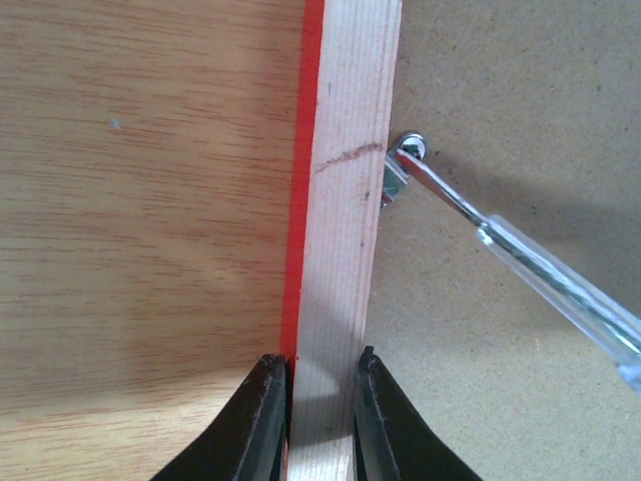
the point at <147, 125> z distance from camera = 8.5 centimeters.
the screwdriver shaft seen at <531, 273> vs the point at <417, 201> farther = The point at <417, 201>.
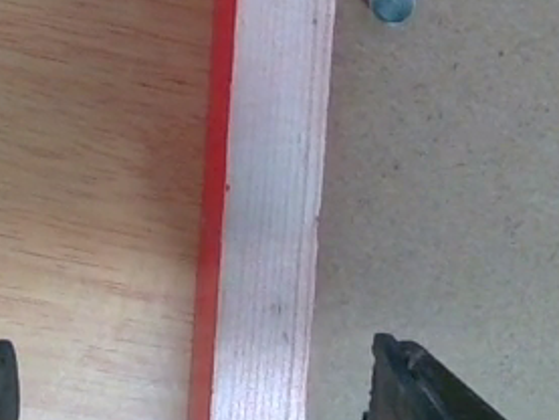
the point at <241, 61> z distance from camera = 11.8 centimeters.
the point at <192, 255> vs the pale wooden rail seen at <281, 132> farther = The point at <192, 255>.
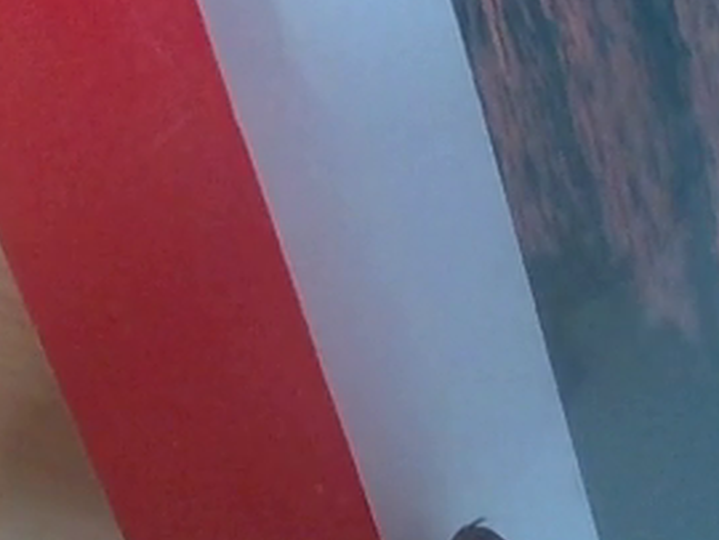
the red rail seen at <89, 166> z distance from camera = 7.6 centimeters.
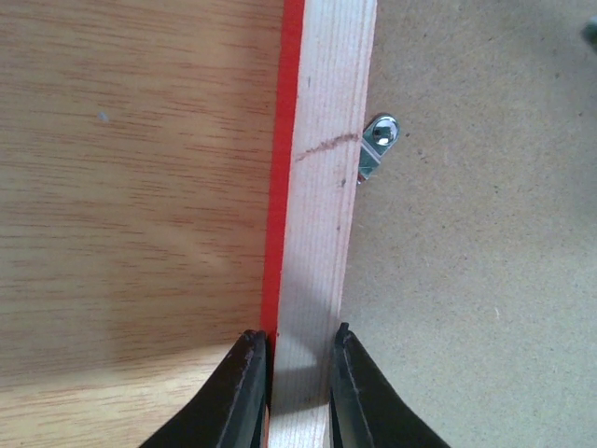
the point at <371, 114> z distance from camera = 9.0 centimeters.
